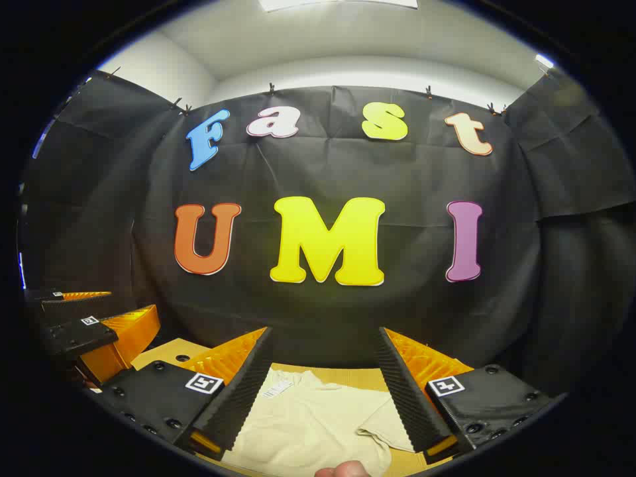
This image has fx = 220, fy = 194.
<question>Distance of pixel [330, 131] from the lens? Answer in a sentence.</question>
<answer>From the lens, pixel [330, 131] is about 0.749 metres away.</answer>
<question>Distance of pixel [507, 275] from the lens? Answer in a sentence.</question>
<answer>From the lens, pixel [507, 275] is about 0.549 metres away.</answer>
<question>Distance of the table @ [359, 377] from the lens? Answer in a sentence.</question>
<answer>From the lens, the table @ [359, 377] is about 0.522 metres away.</answer>
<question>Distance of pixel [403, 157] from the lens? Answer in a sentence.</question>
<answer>From the lens, pixel [403, 157] is about 0.691 metres away.</answer>
